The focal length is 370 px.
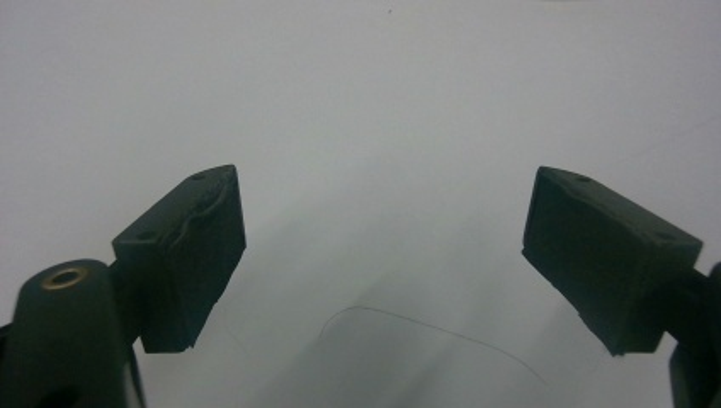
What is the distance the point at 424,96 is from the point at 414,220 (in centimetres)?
7.5

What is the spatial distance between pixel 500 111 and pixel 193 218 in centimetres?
15.2

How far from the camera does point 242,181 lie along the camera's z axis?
0.540ft

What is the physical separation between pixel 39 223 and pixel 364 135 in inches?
5.77

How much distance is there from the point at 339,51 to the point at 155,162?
0.382 feet

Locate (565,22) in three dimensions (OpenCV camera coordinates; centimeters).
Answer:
(12.0, -10.7, 21.5)

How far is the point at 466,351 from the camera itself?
0.118 meters

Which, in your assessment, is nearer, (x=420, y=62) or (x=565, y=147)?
(x=565, y=147)

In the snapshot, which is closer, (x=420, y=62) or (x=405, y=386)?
(x=405, y=386)

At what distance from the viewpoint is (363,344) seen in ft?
0.395

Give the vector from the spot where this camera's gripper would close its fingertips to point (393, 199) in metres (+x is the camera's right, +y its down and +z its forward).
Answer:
(0.009, 0.003, 0.045)

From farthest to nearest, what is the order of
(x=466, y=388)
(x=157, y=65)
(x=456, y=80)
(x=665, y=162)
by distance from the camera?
(x=157, y=65) → (x=456, y=80) → (x=665, y=162) → (x=466, y=388)

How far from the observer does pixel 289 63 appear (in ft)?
0.691

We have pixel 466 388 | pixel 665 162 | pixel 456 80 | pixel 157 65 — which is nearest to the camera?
pixel 466 388

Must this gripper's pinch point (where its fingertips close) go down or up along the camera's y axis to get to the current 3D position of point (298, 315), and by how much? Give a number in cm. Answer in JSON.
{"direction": "down", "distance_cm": 4.3}

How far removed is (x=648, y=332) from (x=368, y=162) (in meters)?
0.116

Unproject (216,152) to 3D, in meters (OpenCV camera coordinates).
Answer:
(-0.068, -0.025, 0.175)

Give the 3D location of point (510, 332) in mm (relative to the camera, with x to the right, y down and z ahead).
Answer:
(49, 42, 120)

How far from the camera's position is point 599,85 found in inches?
7.21

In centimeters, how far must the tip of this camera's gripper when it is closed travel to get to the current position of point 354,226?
4.2

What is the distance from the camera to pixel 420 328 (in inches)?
4.81

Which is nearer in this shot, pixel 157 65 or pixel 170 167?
pixel 170 167

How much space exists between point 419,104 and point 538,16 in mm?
107

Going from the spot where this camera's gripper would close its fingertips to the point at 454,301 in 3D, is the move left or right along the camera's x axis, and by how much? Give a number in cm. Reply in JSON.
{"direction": "right", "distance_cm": 2.8}

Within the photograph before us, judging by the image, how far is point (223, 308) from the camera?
13.1 cm

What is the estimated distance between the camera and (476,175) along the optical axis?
15.7cm

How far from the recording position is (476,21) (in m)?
0.223
